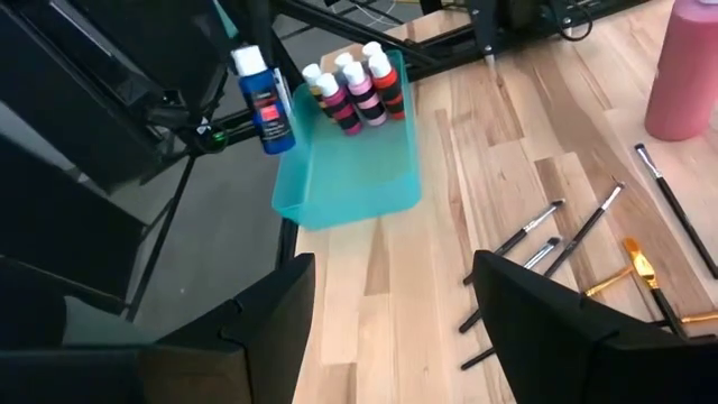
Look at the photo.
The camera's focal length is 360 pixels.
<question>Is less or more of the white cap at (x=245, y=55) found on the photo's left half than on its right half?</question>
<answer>more</answer>
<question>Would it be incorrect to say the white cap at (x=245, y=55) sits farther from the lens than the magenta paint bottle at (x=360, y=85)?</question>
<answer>yes</answer>
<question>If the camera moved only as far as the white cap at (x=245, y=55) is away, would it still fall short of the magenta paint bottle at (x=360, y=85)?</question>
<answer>yes</answer>
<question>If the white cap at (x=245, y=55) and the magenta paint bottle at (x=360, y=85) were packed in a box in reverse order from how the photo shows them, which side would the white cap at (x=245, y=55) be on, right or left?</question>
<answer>right</answer>
